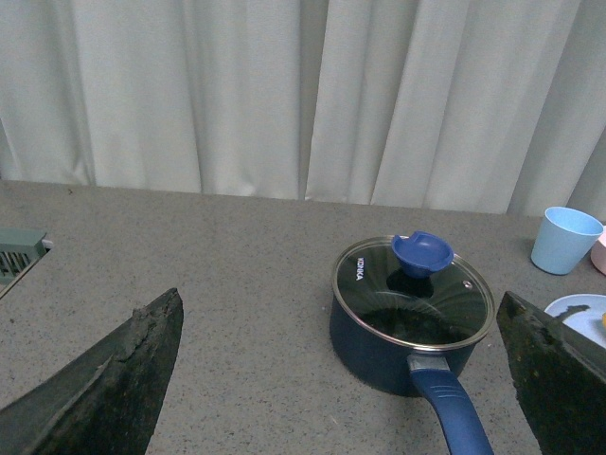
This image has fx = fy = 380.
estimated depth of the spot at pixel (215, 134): 0.664 meters
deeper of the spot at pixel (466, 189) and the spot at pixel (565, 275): the spot at pixel (466, 189)
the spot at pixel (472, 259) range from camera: 0.604 meters
